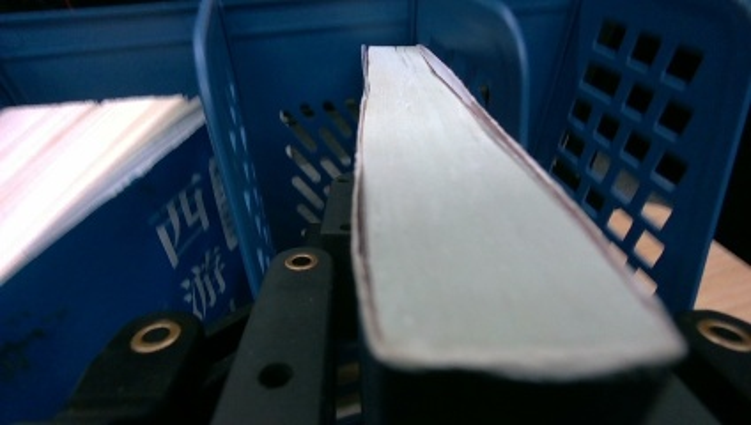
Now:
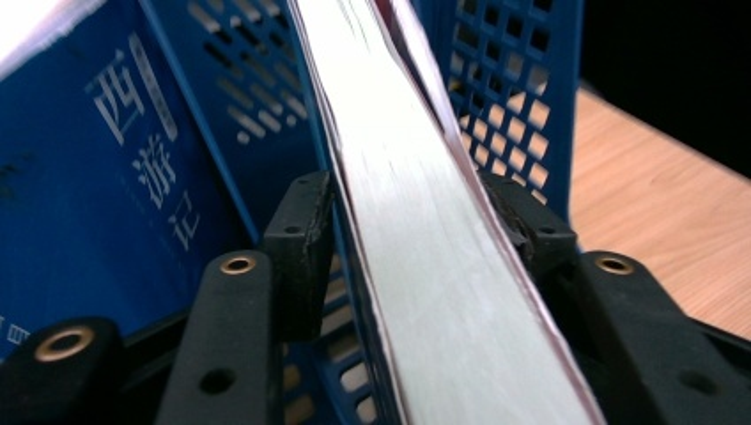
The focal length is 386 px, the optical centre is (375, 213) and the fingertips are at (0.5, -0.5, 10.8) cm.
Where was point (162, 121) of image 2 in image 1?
[224, 232]
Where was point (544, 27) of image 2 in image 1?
[676, 151]
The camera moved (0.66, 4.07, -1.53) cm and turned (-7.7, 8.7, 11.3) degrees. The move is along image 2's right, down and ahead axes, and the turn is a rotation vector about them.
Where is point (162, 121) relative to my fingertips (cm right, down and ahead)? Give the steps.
Match in image 1: (224, 232)
Lens distortion: small
Without the rotation = (224, 232) rotated by (7.7, -8.7, -11.3) degrees = (155, 217)
Shift in y = 217 - 121 = 96 px
Pixels from centre = 217 - 213 = 4 px
Depth = (focal length * move down - pixels from centre * move ahead) / shift = (386 * 4.07 - 4 * (-1.53)) / 96 = (1571.02 - (-6.12)) / 96 = 1577.14 / 96 = 16.4 cm
Right of the camera = (x - centre x) * depth / focal length = (162 - 375) * 16.4 / 386 = -9.0 cm
Down from the camera = (y - centre y) * depth / focal length = (121 - 213) * 16.4 / 386 = -3.9 cm
Offset = (right, down, depth) - fingertips = (-9.0, -3.9, 16.4) - (0.5, -0.5, 10.8) = (-9.5, -3.4, 5.6) cm
Would the fingertips close on that exact spot? no
